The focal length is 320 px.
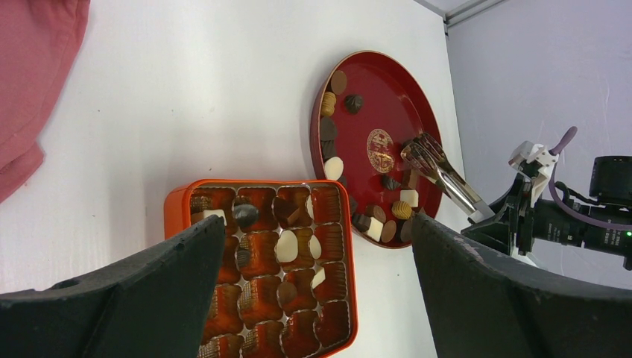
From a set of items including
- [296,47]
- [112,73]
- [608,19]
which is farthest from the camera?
[608,19]

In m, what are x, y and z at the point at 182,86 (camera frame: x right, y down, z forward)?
(-0.139, -0.094, 0.320)

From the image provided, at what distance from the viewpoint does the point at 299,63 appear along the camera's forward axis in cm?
42.5

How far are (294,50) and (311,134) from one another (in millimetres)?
114

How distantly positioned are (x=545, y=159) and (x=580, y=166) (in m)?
0.321

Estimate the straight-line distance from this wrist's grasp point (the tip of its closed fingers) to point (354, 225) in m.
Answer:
0.292

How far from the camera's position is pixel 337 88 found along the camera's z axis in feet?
1.439

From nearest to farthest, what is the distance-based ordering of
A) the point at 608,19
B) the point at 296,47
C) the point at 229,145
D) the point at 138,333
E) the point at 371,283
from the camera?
1. the point at 138,333
2. the point at 229,145
3. the point at 296,47
4. the point at 371,283
5. the point at 608,19

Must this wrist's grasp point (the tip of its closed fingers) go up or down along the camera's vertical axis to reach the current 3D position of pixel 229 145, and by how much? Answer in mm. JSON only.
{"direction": "up", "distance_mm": 56}

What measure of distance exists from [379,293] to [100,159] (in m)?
0.386

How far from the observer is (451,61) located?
0.797 metres

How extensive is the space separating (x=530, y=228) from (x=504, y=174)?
13.07 inches

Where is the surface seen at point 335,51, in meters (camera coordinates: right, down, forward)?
(0.022, -0.190, 0.473)

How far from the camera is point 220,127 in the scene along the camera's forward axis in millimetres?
342

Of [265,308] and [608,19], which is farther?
[608,19]

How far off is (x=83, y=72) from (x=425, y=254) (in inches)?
11.91

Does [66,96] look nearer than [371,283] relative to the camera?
Yes

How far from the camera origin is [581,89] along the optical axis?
2.020ft

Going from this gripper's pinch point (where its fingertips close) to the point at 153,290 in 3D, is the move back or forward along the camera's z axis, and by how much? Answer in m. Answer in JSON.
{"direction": "back", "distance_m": 0.065}

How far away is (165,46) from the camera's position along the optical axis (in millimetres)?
313

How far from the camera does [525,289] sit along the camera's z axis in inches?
2.62

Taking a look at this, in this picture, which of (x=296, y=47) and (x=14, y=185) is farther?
(x=296, y=47)

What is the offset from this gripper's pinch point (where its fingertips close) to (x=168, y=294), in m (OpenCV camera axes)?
(-0.042, 0.015, -0.057)

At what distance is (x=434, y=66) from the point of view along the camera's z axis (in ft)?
2.182

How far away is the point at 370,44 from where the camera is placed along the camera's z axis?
52.9 centimetres

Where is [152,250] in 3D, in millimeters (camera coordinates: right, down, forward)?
(-52, 22, 99)

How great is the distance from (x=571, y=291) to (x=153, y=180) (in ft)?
1.009
